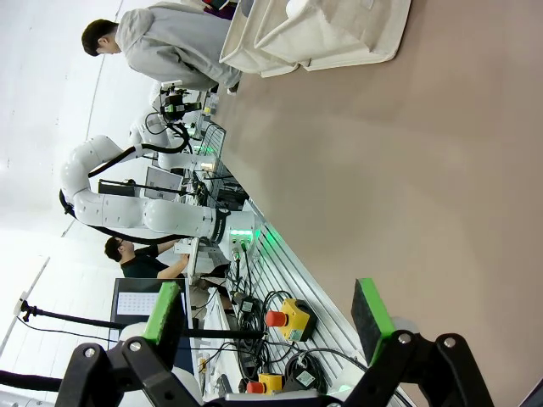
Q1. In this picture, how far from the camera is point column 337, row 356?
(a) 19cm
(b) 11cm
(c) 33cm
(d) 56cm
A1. d

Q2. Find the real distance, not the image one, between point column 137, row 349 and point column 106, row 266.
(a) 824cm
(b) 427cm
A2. b

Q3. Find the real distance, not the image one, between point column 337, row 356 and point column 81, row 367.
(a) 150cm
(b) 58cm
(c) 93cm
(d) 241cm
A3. b

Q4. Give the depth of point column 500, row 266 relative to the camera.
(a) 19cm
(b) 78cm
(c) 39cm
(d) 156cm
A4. a

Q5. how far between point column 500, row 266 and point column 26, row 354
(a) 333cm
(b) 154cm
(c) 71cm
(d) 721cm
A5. a

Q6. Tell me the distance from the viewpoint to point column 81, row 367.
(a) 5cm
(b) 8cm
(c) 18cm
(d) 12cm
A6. b

